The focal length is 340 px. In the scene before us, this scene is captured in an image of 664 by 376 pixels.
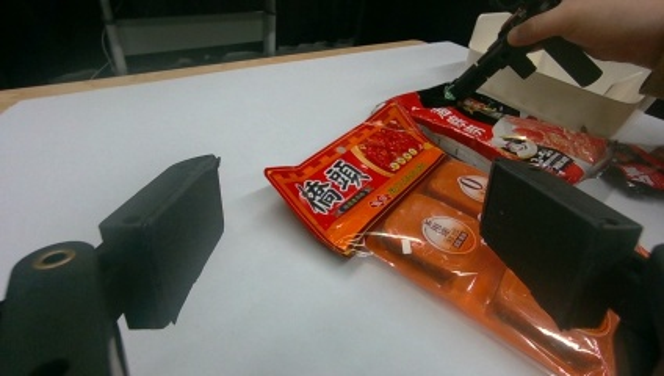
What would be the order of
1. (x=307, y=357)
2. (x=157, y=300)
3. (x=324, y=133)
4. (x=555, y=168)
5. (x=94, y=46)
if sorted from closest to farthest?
1. (x=157, y=300)
2. (x=307, y=357)
3. (x=555, y=168)
4. (x=324, y=133)
5. (x=94, y=46)

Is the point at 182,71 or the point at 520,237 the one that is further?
the point at 182,71

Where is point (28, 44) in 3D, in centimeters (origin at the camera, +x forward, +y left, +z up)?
(155.0, 139.0, 66.0)

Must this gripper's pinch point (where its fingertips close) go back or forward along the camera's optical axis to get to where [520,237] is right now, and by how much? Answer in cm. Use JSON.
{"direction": "back", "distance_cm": 2.0}

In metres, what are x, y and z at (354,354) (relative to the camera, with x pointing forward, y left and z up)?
(0.175, -0.012, -0.086)

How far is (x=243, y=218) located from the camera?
9.52 inches

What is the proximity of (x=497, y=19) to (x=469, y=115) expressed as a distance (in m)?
0.270

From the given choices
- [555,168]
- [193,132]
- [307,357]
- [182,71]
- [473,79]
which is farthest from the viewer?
[182,71]

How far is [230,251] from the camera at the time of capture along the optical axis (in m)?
0.218

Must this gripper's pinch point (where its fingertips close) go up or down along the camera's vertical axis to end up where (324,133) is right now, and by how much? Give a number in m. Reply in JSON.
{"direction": "up", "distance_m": 0.051}

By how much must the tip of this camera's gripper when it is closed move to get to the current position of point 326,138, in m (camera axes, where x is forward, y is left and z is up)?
(0.236, 0.010, 0.046)

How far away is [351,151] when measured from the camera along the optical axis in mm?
304

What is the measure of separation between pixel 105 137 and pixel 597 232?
34.6 cm

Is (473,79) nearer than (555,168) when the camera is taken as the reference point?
No

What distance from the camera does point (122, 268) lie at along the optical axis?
6.6 centimetres

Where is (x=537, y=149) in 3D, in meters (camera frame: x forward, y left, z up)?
(0.295, -0.180, 0.034)

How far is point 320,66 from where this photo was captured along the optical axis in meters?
0.503

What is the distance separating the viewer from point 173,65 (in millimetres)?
1858

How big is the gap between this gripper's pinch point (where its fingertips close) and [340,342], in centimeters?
11.2

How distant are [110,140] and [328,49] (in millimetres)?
2598

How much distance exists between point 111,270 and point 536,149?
0.322 m

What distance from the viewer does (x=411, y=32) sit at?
57.28 inches

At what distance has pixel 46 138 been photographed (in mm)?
285

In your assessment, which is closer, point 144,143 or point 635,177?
point 144,143

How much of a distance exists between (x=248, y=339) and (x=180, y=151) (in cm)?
18.6

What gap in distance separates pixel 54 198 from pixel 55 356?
247mm

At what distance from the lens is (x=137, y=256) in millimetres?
65
